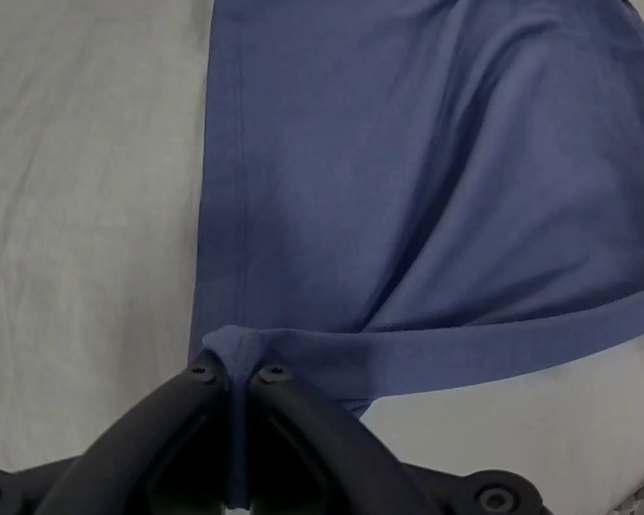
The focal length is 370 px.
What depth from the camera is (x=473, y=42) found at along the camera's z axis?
0.243 meters

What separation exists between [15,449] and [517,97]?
0.331 meters

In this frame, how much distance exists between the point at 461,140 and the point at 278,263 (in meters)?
0.129

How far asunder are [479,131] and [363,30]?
11.6 cm

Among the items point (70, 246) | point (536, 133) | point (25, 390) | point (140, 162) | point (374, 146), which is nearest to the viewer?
point (25, 390)

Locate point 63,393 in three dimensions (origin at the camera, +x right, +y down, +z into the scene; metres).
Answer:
(-0.092, 0.057, 0.110)

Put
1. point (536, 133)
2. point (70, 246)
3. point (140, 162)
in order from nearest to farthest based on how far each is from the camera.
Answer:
point (70, 246) → point (140, 162) → point (536, 133)

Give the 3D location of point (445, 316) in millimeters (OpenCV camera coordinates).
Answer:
(52, 26, 152)

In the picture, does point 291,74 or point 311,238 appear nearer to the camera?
point 311,238

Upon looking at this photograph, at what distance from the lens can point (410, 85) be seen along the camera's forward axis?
0.214m

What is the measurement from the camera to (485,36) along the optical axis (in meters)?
0.251

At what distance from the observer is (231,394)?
9.8cm

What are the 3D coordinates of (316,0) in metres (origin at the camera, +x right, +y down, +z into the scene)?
(0.004, -0.198, 0.240)

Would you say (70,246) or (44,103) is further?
(44,103)

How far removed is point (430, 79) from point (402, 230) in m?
0.118

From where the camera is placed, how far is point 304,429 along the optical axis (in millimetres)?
76

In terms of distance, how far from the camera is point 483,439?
138 millimetres

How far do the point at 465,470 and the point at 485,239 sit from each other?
102 millimetres

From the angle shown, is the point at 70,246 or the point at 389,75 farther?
the point at 389,75

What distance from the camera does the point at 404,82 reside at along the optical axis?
21.5 cm

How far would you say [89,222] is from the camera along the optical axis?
0.457 feet

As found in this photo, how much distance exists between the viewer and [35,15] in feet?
0.630
